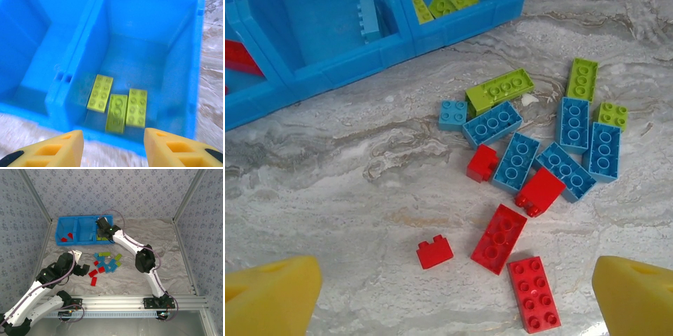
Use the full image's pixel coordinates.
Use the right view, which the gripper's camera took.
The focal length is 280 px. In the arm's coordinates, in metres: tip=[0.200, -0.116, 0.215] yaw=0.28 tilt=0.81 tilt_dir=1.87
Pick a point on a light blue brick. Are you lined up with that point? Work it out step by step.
Light blue brick: at (368, 17)
Where the gripper would land if it went straight down: (459, 272)
Gap right in the image ~ -0.118 m
Gap up in the image ~ 0.312 m
Image right, in the arm's axes = (cos(yaw), sin(yaw)) = (cos(0.28), sin(0.28)) = (0.961, 0.276)
Image up, in the arm's axes = (-sin(yaw), cos(yaw)) = (-0.276, 0.961)
Move = gap right * image right + gap up * image up = -0.118 * (0.961, 0.276) + 0.312 * (-0.276, 0.961) = (-0.200, 0.267) m
Target = tip + move = (0.200, -0.116) + (-0.200, 0.267) = (0.000, 0.151) m
Length of the move = sqrt((-0.200)**2 + 0.267**2) = 0.334 m
Lined up (within 0.02 m)? 0.334 >= 0.02, so no
